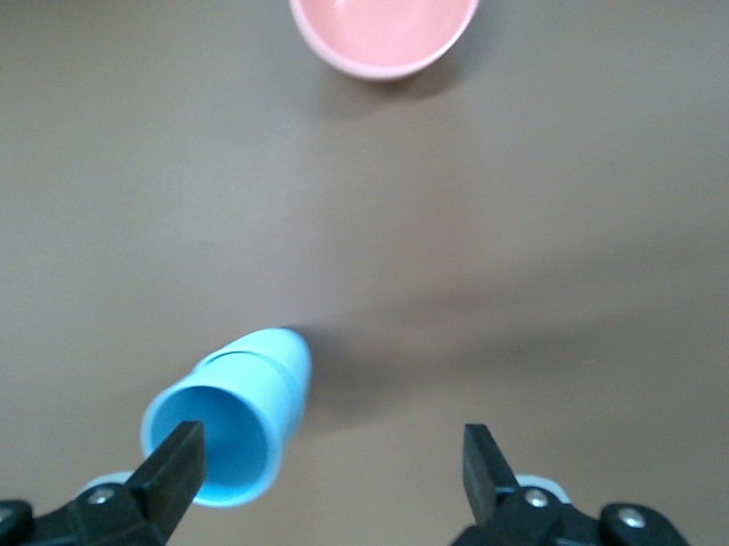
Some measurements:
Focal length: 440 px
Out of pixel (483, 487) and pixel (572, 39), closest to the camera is pixel (483, 487).
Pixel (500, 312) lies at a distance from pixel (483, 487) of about 28 cm.
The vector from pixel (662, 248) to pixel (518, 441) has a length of 21 cm.
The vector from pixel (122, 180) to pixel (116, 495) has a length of 36 cm.
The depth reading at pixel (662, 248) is 37 cm.
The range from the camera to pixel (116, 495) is 11 cm.
